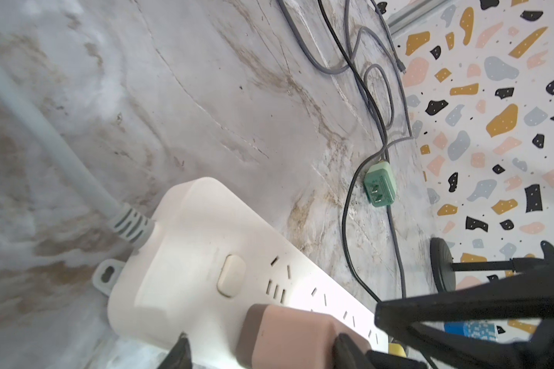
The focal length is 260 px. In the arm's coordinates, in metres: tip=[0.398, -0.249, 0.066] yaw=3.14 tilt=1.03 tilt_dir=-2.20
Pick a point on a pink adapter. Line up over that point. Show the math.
Pink adapter: at (291, 347)
Going straight down, the gripper lands at: (218, 340)
Offset right in the image: about 0.013 m
Offset up in the image: about 0.000 m
Image right, in the arm's axes = (cos(yaw), sin(yaw)) = (cos(3.14), sin(3.14)) = (-1.000, 0.002)
Image up, in the arm's axes = (-sin(yaw), cos(yaw)) = (-0.002, -1.000)
Move = offset right * image right + offset up * image up = 0.013 * (-1.000, 0.002) + 0.000 * (-0.002, -1.000) = (-0.013, 0.000) m
Goal = tip + move = (0.398, -0.249) + (-0.013, 0.000) = (0.385, -0.249) m
Length of the move = sqrt((-0.013)^2 + 0.000^2) = 0.013 m
Lined up to begin with (within 0.02 m)? 0.013 < 0.02, so yes
